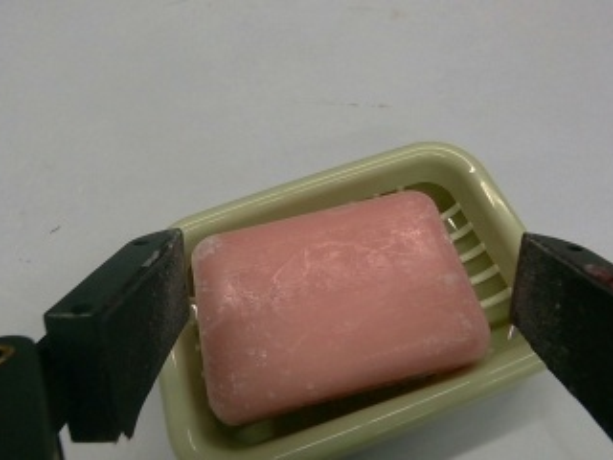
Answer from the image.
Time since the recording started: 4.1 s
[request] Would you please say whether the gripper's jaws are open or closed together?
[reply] The gripper's jaws are open, with one on each side of the view.
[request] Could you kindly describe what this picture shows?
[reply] A pink bar of soap sits in a pale green slotted dish on a light surface, with dark gripper jaws on either side.
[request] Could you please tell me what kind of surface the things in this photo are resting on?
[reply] A plain, light grey-white surface
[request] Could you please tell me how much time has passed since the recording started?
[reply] 4.1 seconds
[request] the depth at point [29, 432], in m? Digits only.
[reply] 0.048
